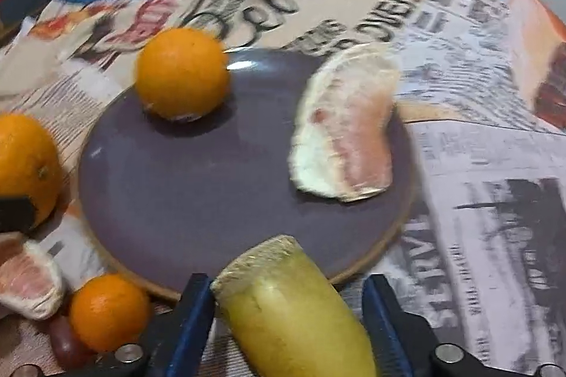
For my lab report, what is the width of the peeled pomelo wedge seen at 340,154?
I'd estimate 5 centimeters.
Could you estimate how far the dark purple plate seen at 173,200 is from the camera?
I'd say 19 centimeters.
